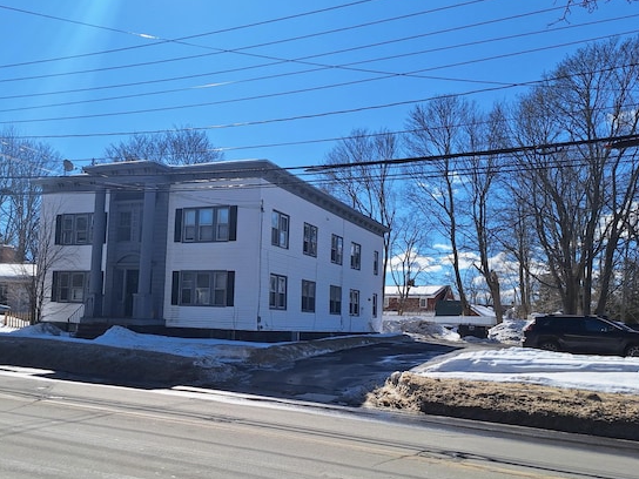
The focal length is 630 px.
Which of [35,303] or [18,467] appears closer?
[18,467]

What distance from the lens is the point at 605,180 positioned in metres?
41.6

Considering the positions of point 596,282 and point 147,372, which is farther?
point 596,282

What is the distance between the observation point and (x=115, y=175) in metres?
29.3

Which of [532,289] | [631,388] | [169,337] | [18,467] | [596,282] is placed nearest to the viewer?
[18,467]

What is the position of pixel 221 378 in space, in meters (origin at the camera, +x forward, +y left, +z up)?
(18.81, 2.90, -4.11)

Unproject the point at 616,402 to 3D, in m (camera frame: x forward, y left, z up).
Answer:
(12.45, -5.88, -3.23)

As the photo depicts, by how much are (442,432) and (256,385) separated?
25.2 ft

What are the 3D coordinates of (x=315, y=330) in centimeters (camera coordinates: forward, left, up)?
(3259, 21, -468)

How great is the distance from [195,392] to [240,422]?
5.55 metres

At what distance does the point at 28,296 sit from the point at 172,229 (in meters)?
10.8

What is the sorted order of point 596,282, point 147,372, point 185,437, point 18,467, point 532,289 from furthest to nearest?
1. point 532,289
2. point 596,282
3. point 147,372
4. point 185,437
5. point 18,467

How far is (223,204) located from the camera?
27.7 metres

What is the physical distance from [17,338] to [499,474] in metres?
21.9

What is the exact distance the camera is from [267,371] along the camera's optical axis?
798 inches

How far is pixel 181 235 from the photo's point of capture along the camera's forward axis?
93.1 feet

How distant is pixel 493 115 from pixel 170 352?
30.8 m

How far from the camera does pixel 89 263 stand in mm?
30389

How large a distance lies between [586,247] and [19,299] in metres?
35.7

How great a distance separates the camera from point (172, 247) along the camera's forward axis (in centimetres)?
2847

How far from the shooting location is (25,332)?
1066 inches

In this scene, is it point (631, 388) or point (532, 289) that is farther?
point (532, 289)

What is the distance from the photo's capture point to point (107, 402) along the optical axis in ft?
41.9
